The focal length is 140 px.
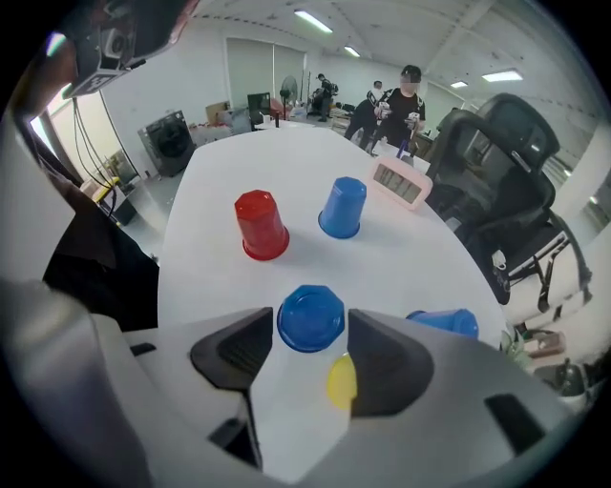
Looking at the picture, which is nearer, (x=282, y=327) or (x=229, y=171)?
(x=282, y=327)

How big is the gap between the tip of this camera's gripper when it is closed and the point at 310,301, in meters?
0.012

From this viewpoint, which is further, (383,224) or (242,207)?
(383,224)

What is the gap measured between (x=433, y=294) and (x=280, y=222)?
260 millimetres

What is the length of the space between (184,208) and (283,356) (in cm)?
32.9

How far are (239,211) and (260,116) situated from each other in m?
3.995

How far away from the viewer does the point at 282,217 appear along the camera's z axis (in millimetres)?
241

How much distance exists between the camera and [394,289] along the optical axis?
0.182 metres

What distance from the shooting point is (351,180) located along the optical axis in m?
0.187

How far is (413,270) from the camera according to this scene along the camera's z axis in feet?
0.659

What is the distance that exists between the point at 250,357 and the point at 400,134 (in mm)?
1882

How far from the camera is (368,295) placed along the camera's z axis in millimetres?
176

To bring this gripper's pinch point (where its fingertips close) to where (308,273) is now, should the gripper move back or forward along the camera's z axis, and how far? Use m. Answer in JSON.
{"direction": "forward", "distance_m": 0.083}

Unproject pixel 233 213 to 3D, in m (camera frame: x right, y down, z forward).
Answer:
(-0.140, -0.047, 0.241)

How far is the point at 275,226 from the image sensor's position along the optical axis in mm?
170

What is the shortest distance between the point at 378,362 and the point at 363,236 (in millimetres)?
190

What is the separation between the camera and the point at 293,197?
27.2 cm

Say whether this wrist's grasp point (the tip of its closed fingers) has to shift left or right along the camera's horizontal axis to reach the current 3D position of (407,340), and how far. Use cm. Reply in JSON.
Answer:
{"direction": "right", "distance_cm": 5.5}

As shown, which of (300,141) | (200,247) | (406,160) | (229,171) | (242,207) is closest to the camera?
(242,207)

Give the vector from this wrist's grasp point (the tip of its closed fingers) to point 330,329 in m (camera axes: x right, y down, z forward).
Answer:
(0.022, 0.013, -0.012)

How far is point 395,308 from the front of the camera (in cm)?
16.7

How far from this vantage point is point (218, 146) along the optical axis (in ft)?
1.383

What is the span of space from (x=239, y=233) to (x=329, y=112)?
231.03 inches

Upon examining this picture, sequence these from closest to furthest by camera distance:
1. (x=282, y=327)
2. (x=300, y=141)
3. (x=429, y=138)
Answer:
(x=282, y=327), (x=300, y=141), (x=429, y=138)

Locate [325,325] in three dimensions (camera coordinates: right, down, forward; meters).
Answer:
(0.011, 0.063, 0.096)

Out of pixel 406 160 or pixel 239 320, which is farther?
pixel 406 160

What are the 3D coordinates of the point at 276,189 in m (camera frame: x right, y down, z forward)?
(-0.070, -0.106, 0.284)
